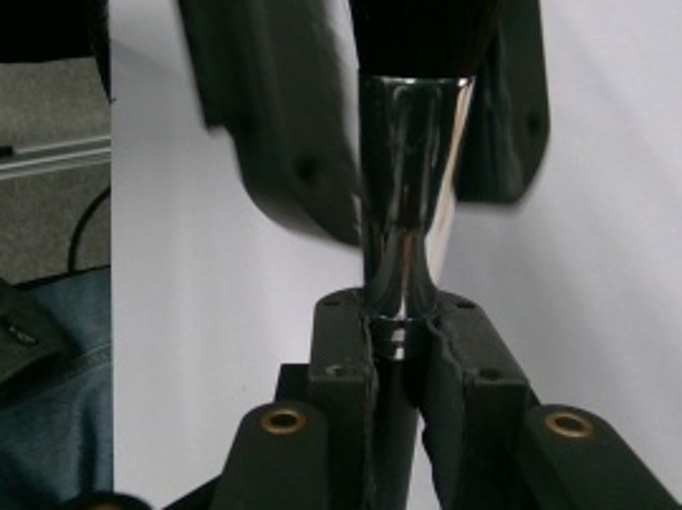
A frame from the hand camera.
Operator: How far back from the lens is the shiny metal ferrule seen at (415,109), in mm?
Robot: 69mm
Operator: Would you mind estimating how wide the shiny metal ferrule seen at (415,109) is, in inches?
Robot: 0.5in
